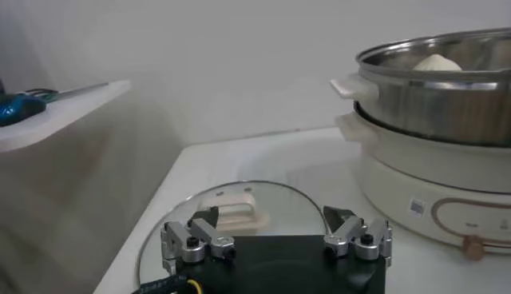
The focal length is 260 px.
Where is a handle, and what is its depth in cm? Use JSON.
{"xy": [355, 89], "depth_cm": 33.1}
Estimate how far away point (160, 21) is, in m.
0.598
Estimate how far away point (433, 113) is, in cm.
26.5
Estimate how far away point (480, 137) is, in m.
0.248
